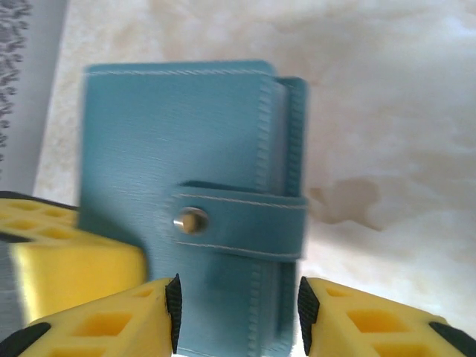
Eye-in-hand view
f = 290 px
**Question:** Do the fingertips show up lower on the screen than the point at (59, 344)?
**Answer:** no

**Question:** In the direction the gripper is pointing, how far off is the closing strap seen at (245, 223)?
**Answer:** 0.4 in

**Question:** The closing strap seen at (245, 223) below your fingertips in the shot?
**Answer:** no

